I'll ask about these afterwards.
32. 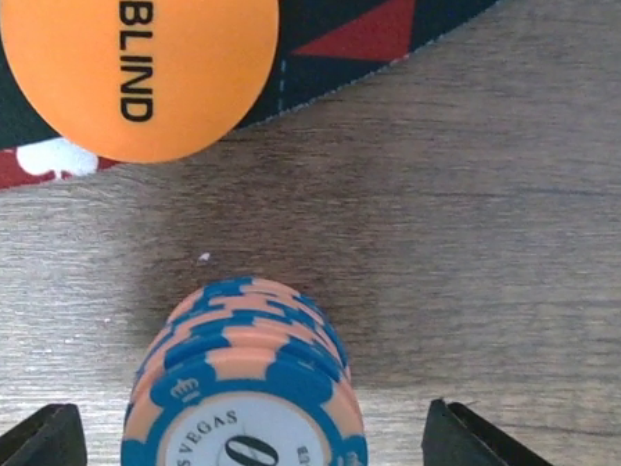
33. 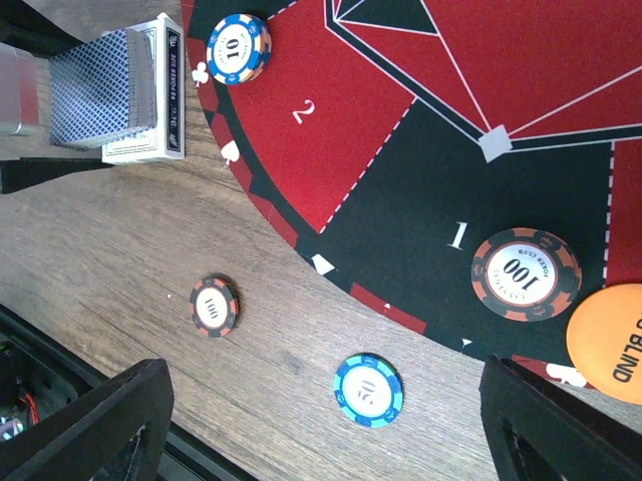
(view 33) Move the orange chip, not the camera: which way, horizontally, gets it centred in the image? left
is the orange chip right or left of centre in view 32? left
